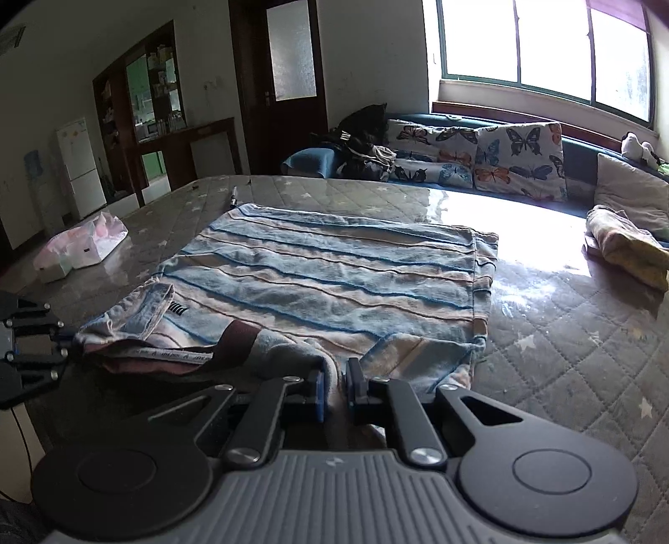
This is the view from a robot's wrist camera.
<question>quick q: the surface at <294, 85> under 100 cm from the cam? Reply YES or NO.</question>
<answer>NO</answer>
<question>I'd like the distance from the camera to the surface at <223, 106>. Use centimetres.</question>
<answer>242 cm</answer>
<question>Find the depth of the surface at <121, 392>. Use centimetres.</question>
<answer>21 cm</answer>
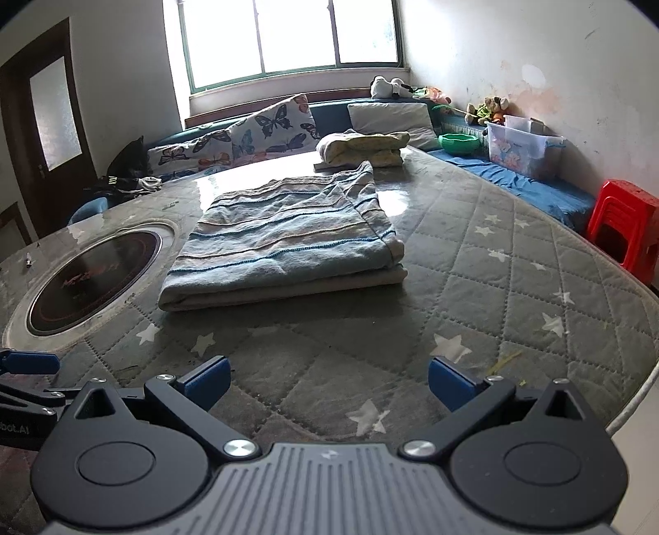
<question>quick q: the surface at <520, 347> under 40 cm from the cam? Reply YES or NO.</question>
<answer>YES</answer>
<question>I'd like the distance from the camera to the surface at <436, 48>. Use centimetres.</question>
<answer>189 cm</answer>
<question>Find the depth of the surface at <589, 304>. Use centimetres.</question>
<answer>18 cm</answer>
